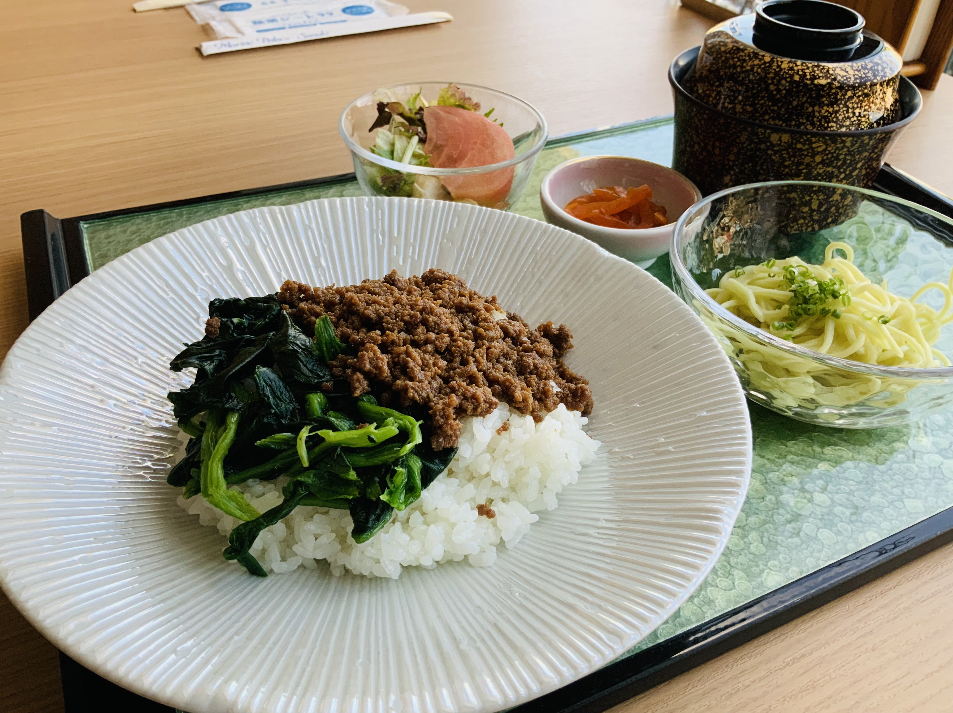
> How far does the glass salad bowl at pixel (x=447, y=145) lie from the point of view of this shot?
48.6 centimeters
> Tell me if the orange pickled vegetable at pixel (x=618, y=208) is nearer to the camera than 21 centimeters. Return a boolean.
False
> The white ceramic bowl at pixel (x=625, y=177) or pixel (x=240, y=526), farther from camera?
The white ceramic bowl at pixel (x=625, y=177)
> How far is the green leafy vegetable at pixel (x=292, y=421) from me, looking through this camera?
34.1 centimeters
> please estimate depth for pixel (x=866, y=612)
33.9 centimeters
